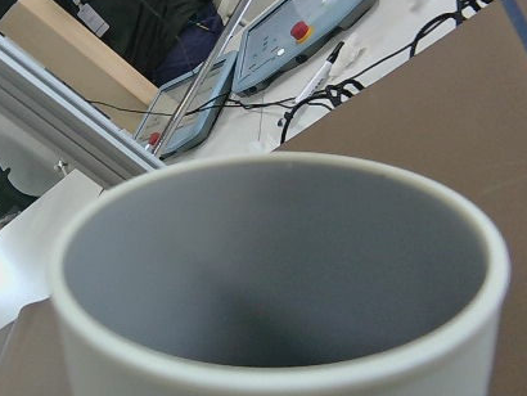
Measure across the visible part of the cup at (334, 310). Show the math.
True size ~ 7.5 cm
Opposite edges: (55, 310), (499, 310)
Apparent size = 499 - 55 = 444 px
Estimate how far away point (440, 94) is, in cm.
48.9
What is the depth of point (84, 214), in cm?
13.0
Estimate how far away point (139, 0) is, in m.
1.557
